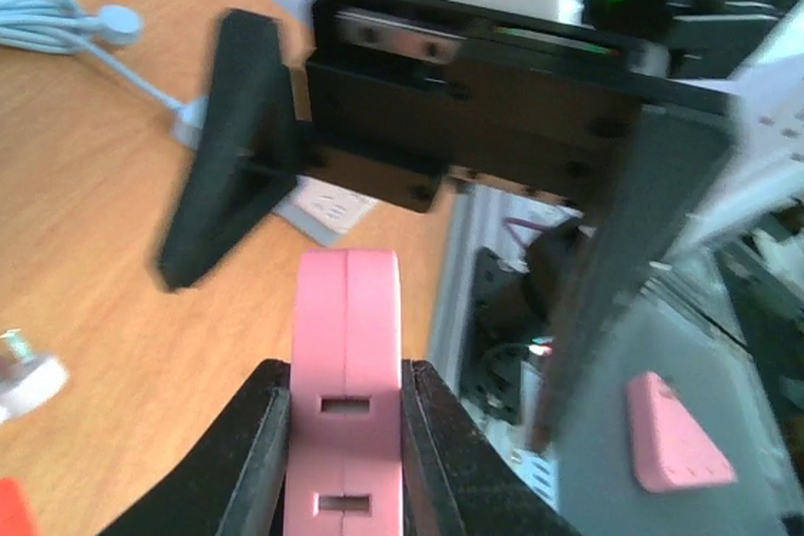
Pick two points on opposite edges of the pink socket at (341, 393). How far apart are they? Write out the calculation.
True span ≈ 1.6 cm
Edge pixels: (291, 393), (399, 393)
Span in pixels = 399 − 291 = 108 px
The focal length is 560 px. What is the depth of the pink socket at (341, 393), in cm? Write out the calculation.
Distance from the camera = focal length × true span / span in pixels = 560 × 1.6 / 108 = 8.3 cm
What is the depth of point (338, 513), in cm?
7.9
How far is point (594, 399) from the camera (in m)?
0.609
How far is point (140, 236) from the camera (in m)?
0.403
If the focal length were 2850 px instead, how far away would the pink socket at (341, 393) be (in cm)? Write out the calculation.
Distance from the camera = focal length × true span / span in pixels = 2850 × 1.6 / 108 = 42.2 cm
